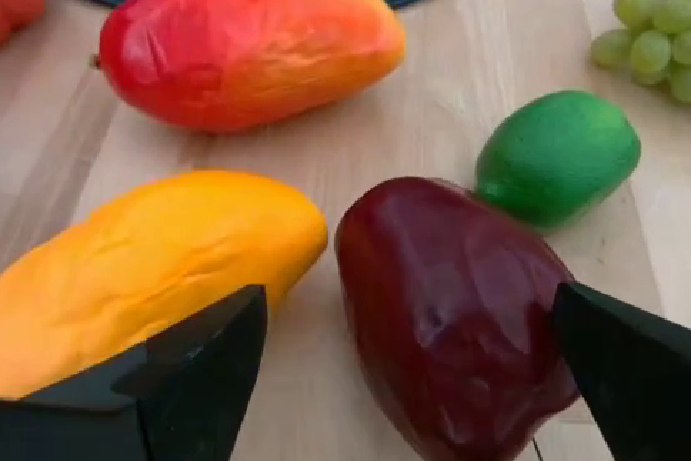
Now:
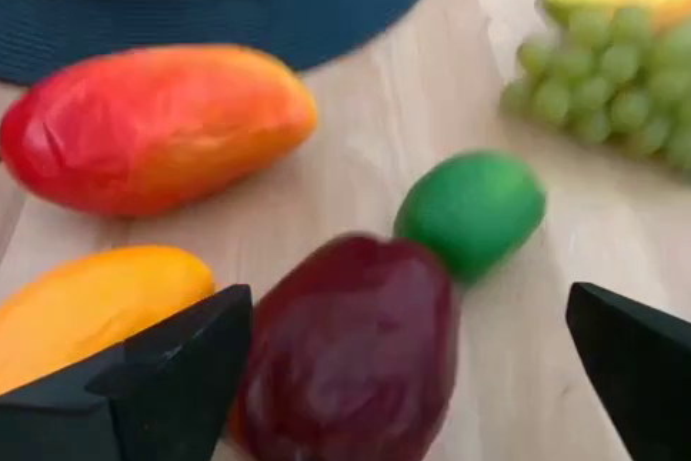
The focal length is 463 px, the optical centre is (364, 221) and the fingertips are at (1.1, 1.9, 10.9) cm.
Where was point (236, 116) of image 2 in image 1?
[327, 37]
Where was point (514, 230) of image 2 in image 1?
[610, 170]
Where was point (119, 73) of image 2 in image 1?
out of view
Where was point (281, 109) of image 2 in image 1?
[372, 34]
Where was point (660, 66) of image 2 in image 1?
out of view
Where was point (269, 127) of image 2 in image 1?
[357, 53]
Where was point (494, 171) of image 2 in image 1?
[593, 108]
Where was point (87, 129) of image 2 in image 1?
[186, 36]
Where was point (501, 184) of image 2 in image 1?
[601, 121]
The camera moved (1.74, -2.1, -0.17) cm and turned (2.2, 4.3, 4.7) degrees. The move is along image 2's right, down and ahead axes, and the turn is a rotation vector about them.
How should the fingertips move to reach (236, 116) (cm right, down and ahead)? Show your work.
In image 1: (327, 37)
Lens distortion: small
With the camera's turn undone = (327, 37) rotated by (-2.2, -4.3, -4.7) degrees = (278, 61)
Shift in y = 61 - 116 = -55 px
Pixels from centre = 61 - 221 = -160 px
Depth = (focal length * move down - pixels from centre * move ahead) / shift = (463 * (-2.1) - (-160) * (-0.17)) / (-55) = (-972.3 - 27.2) / (-55) = -999.5 / (-55) = 18.2 cm
Right of the camera = (x - centre x) * depth / focal length = (236 - 364) * 18.2 / 463 = -5.0 cm
Down from the camera = (y - centre y) * depth / focal length = (116 - 221) * 18.2 / 463 = -4.1 cm
From the fingertips = (right, down, depth) - fingertips = (-5.0, -4.1, 18.2) - (1.1, 1.9, 10.9) = (-6.1, -6.0, 7.3) cm
Between the fingers? no
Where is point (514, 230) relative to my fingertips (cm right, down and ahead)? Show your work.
In image 1: (610, 170)
Lens distortion: small
With the camera's turn undone = (610, 170) rotated by (-2.2, -4.3, -4.7) degrees = (562, 172)
Shift in y = 172 - 230 = -58 px
Pixels from centre = 172 - 221 = -49 px
Depth = (focal length * move down - pixels from centre * move ahead) / shift = (463 * (-2.1) - (-49) * (-0.17)) / (-58) = (-972.3 - 8.33) / (-58) = -980.63 / (-58) = 16.9 cm
Right of the camera = (x - centre x) * depth / focal length = (514 - 364) * 16.9 / 463 = 5.5 cm
Down from the camera = (y - centre y) * depth / focal length = (230 - 221) * 16.9 / 463 = 0.3 cm
From the fingertips = (right, down, depth) - fingertips = (5.5, 0.3, 16.9) - (1.1, 1.9, 10.9) = (4.4, -1.6, 6.0) cm
Between the fingers? no
